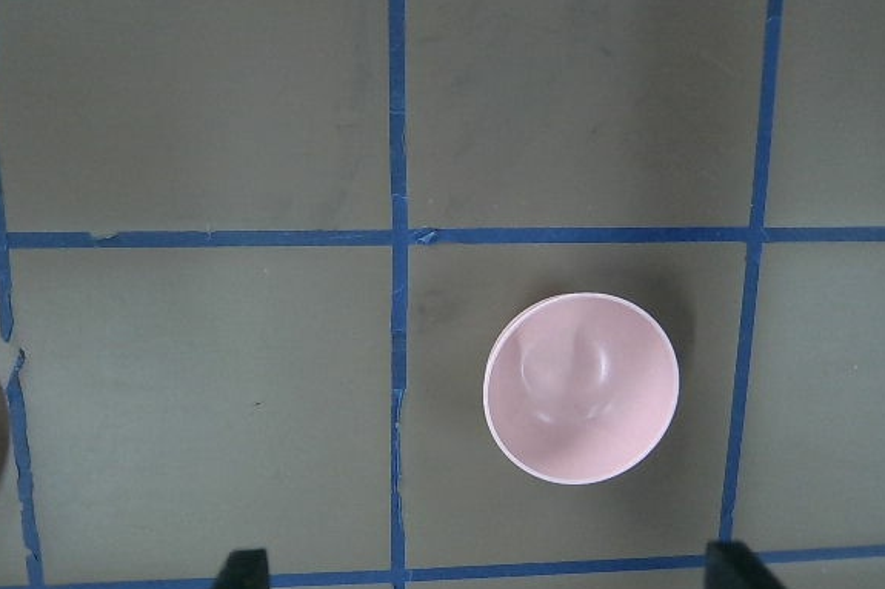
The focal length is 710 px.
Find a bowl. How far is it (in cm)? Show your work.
Pixel: (582, 388)
Edges: (581, 292), (581, 485)
Span in pixels = 485 - 292 = 193 px
Actual span ≈ 11.7 cm
Depth = focal length × actual span / span in pixels = 710 × 11.7 / 193 = 43.0 cm
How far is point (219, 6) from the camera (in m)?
0.413
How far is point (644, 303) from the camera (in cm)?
47.3
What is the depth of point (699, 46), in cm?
44.0
